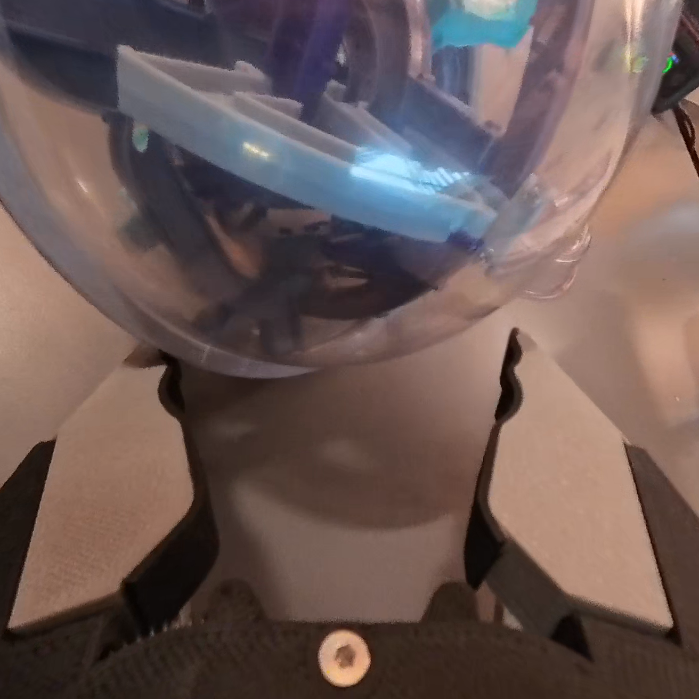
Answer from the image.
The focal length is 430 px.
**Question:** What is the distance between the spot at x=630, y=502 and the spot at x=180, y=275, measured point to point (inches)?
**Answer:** My estimate is 3.6 inches.

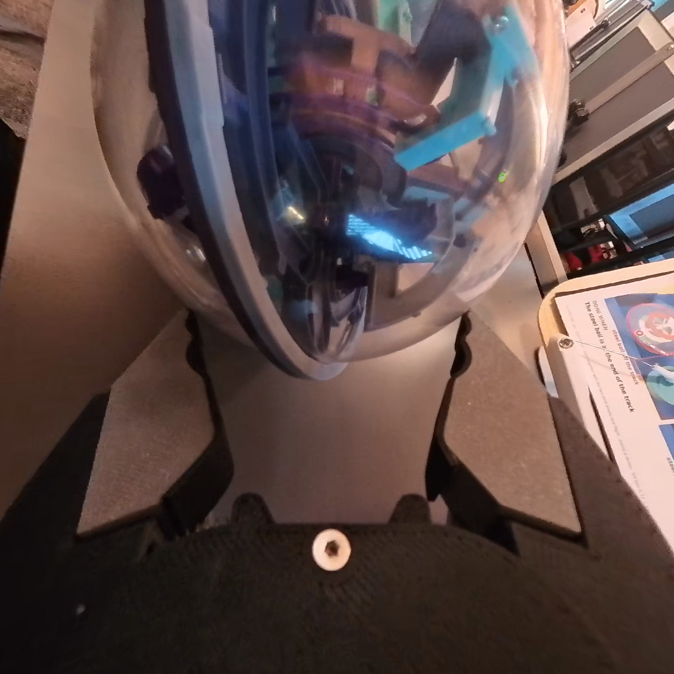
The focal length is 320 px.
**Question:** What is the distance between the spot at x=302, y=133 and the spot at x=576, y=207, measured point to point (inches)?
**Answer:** My estimate is 96.9 inches.

